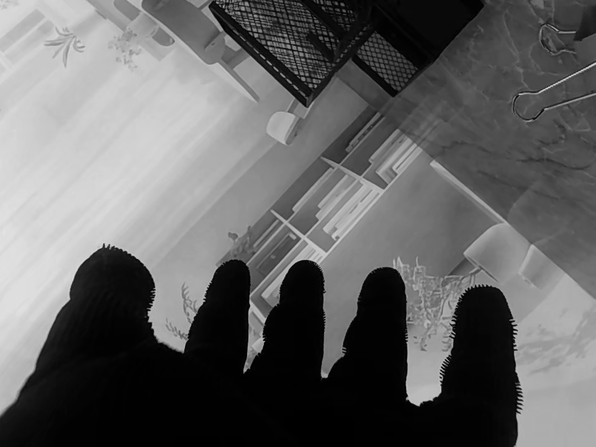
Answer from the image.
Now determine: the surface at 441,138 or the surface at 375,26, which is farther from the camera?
The surface at 441,138.
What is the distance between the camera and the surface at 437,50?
About 21 centimetres.
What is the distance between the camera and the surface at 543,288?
About 50 centimetres.
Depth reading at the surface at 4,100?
About 52 centimetres.
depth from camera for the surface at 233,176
About 51 centimetres.
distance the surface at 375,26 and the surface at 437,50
About 5 centimetres.
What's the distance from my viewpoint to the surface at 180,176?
About 51 centimetres.
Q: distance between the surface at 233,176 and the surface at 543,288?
About 48 centimetres.
